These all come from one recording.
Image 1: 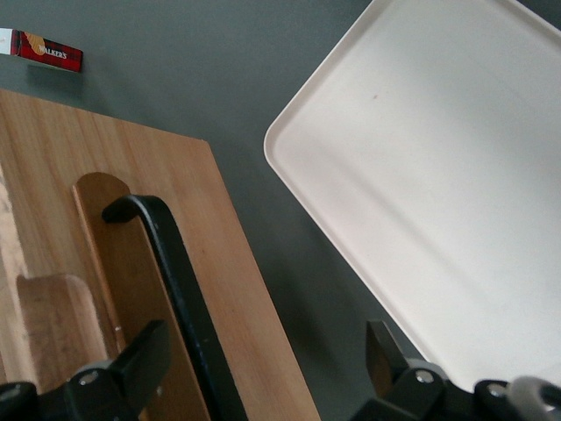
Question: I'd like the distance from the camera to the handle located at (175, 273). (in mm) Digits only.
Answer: 153

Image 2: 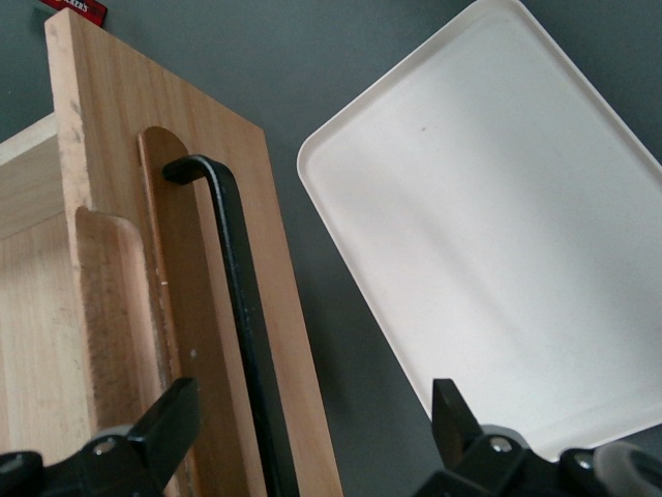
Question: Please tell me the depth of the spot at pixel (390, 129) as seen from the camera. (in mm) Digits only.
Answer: 414

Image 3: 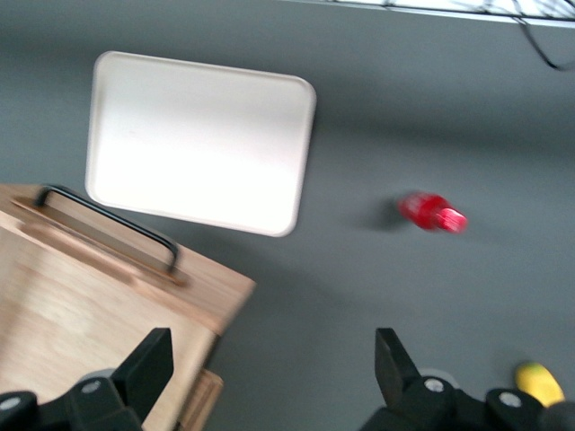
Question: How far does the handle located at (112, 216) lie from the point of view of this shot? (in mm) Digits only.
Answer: 400

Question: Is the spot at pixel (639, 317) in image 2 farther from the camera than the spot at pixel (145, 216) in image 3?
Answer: No

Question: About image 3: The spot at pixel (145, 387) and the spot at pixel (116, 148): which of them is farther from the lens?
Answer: spot at pixel (116, 148)

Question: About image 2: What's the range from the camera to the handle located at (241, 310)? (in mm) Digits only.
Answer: 159

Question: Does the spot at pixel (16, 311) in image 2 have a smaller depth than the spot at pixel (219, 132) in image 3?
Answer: Yes

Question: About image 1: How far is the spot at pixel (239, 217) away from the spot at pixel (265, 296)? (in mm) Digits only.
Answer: 208

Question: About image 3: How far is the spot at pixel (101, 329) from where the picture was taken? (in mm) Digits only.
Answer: 434

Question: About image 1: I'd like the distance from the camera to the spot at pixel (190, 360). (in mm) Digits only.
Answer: 142

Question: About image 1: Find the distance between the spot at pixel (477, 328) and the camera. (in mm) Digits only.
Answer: 312

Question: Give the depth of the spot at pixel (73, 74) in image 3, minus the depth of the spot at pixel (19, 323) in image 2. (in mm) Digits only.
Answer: 296

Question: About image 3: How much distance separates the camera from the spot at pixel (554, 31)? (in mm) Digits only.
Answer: 537

